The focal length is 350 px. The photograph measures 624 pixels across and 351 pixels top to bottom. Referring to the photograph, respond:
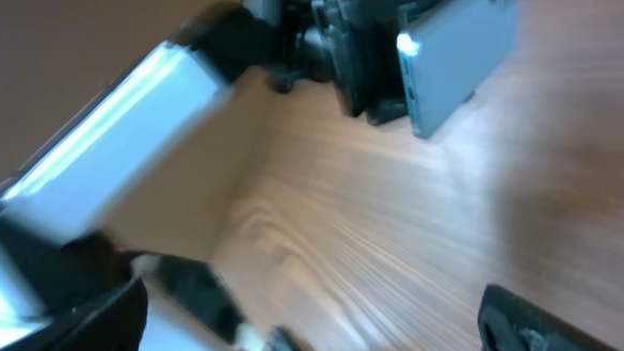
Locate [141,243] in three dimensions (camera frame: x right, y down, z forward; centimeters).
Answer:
(-43.9, 17.6, 89.1)

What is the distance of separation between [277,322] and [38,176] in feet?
1.656

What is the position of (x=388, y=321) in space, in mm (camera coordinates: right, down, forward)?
(103, 197, 465)

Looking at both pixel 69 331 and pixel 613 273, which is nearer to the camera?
pixel 69 331

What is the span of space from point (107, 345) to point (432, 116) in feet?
0.665

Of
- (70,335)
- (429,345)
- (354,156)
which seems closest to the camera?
(70,335)

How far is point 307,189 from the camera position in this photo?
2.325 ft

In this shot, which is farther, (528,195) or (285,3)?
(528,195)

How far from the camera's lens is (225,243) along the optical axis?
927 mm

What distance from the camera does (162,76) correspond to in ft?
0.876

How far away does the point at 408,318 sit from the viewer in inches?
17.49

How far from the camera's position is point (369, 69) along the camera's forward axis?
11.01 inches

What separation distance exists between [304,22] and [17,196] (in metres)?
0.261

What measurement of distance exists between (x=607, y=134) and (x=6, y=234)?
0.519m

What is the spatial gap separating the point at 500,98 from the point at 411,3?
0.910 feet

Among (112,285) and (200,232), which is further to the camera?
(200,232)

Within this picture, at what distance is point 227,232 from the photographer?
945 mm

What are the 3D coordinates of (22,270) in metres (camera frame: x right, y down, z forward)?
(-0.208, 0.068, 0.248)

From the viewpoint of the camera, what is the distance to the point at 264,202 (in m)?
0.834

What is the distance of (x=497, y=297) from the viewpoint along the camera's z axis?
0.285 ft

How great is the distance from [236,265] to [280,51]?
0.648m

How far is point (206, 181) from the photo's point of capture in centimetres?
94.6

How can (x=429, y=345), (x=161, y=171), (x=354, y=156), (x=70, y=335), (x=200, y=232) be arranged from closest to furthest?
(x=70, y=335)
(x=429, y=345)
(x=354, y=156)
(x=161, y=171)
(x=200, y=232)
